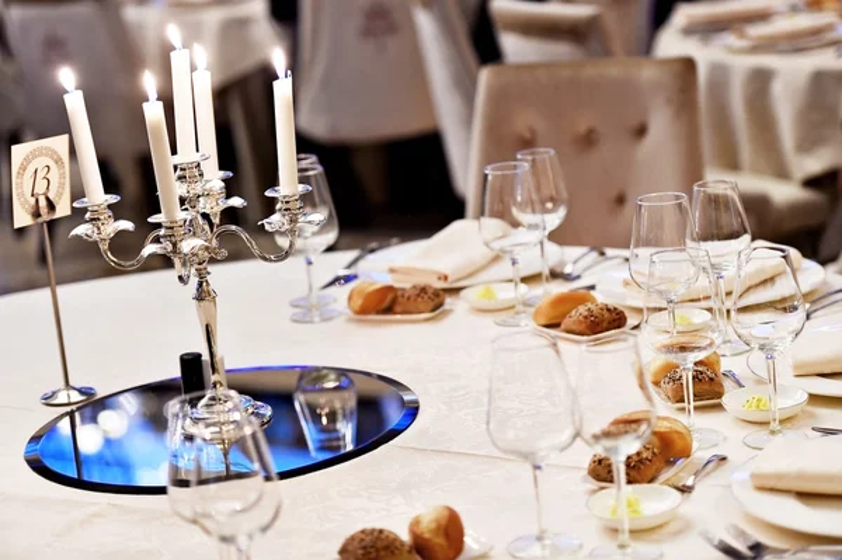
Is the wine glass at x=768, y=323's width under 0.12 m? Answer in JSON.
=> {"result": true}
Work out how far the wine glass at x=768, y=323 is from the camera's viewpoint. [meters] Round it. Answer in JSON.
=> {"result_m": 2.2}
what's the real distance the small white plate at x=649, y=505 to the white plate at x=632, y=298
[meters] Round it. Answer in JSON.
=> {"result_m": 0.7}
What is the depth value of the metal candle holder (meters)? Round it. Answer in JSON.
=> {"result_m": 2.4}
How long is the wine glass at x=768, y=323 at its longest point (meters)? Round it. Answer in JSON.
=> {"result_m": 0.2}
Not the pixel distance, the real one: how far is the folded white napkin at x=449, y=254 from the metal candle holder at x=199, y=244 (meters)? Round it. Answer in JSON.
=> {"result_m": 0.7}
